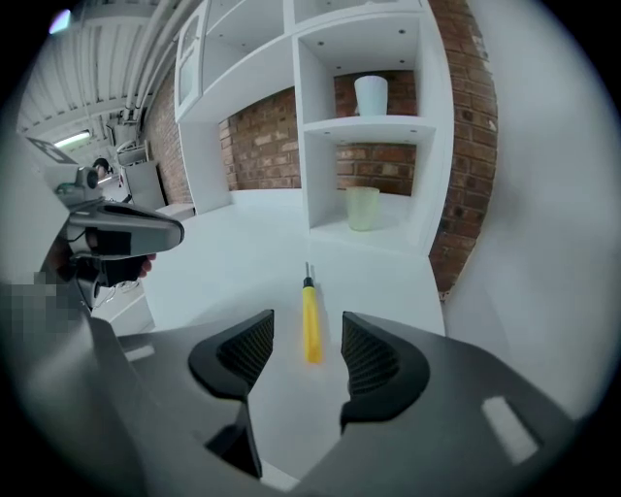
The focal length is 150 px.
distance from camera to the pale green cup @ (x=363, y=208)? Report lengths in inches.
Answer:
12.8 inches
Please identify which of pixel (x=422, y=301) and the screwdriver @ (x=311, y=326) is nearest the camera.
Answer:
The screwdriver @ (x=311, y=326)
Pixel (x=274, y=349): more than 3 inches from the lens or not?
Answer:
Yep
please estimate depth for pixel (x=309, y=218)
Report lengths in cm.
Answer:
37.0 centimetres
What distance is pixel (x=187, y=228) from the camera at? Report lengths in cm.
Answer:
52.7 centimetres
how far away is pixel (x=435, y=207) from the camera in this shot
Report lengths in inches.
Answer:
8.9 inches
